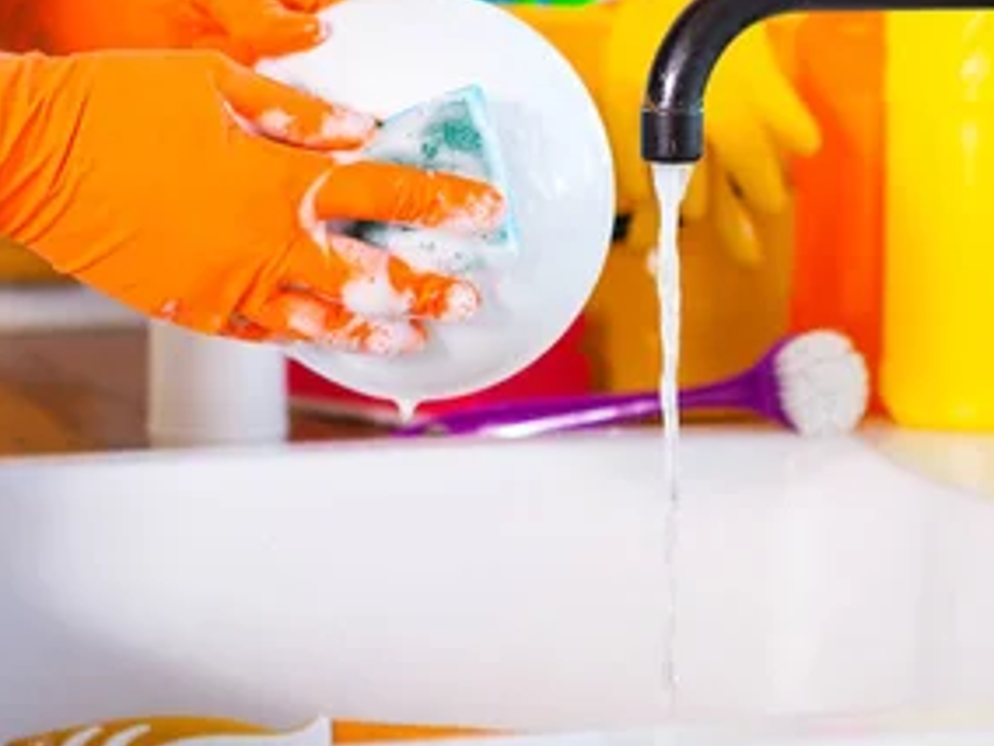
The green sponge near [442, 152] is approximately 0.06 meters in width.
